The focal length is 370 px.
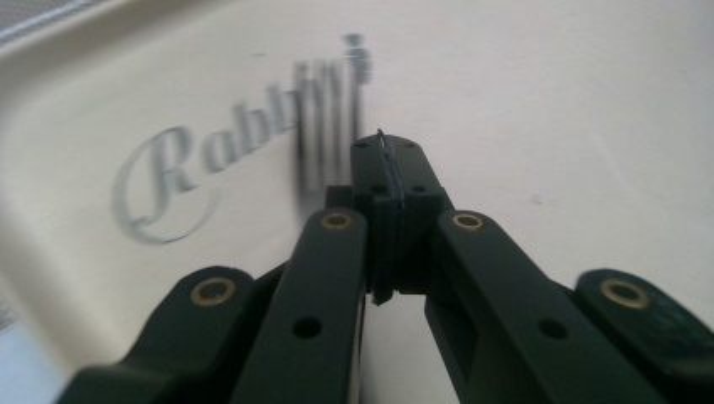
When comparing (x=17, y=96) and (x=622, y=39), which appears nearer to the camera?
(x=17, y=96)

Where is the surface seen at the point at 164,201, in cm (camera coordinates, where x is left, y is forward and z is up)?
(6.0, 11.3, 0.0)

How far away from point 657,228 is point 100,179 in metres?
0.216

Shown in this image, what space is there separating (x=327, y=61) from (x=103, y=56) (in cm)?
7.1

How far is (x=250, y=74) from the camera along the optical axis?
12.4 cm

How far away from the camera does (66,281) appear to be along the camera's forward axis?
0.103 meters

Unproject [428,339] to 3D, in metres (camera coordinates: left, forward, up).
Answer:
(-0.025, 0.128, -0.048)

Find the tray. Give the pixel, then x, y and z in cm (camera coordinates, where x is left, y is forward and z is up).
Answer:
[548,101], at (-8.1, 15.3, 4.2)

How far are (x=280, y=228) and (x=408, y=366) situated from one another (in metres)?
0.064

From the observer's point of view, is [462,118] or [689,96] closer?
[462,118]

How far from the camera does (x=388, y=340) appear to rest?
12.4 centimetres

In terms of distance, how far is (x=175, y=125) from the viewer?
0.117 metres

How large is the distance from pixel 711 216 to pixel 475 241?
6.60 inches

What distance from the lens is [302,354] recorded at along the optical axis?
0.161 ft

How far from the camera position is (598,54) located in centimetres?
16.4

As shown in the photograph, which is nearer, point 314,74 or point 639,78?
point 314,74

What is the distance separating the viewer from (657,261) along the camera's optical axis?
0.157m

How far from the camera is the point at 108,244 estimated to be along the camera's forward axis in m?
0.108
